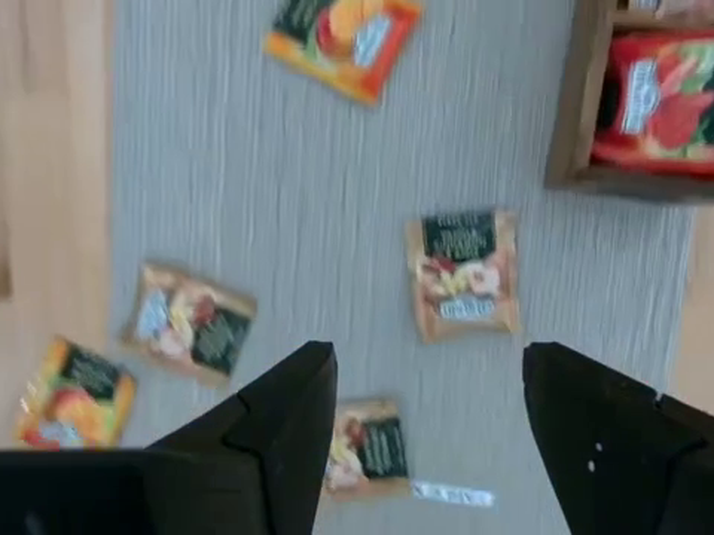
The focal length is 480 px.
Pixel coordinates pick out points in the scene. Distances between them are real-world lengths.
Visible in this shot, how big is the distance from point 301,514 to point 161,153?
0.944 ft

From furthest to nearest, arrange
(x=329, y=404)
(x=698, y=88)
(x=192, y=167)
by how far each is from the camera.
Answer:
(x=192, y=167) → (x=698, y=88) → (x=329, y=404)

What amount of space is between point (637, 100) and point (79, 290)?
1.153 feet

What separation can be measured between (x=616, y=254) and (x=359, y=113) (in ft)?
0.59

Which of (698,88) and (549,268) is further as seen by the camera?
(549,268)

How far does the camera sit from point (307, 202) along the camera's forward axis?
30.8 cm

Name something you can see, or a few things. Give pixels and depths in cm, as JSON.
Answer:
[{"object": "grey mat", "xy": [249, 179], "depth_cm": 31.1}, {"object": "orange packet", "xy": [347, 40], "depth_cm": 29.5}, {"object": "grey-brown tea packet", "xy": [466, 275], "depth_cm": 29.9}, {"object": "red tea packet", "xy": [701, 95], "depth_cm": 21.7}, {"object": "wooden tray", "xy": [592, 110], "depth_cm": 23.5}]

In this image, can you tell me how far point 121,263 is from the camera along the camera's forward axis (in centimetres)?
32.6

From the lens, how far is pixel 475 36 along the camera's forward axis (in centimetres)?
28.7

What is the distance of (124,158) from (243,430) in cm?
30.2

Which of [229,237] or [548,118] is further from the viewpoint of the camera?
[229,237]

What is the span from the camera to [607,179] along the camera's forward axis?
0.23 m

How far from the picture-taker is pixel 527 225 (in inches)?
11.57

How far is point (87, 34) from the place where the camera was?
31.3 cm

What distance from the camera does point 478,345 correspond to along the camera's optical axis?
0.997 ft

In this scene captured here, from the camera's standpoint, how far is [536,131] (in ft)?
0.95

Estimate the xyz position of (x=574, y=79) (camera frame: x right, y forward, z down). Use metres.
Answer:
(0.118, 0.255, -0.102)

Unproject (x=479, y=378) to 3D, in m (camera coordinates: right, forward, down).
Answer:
(0.079, 0.305, 0.071)
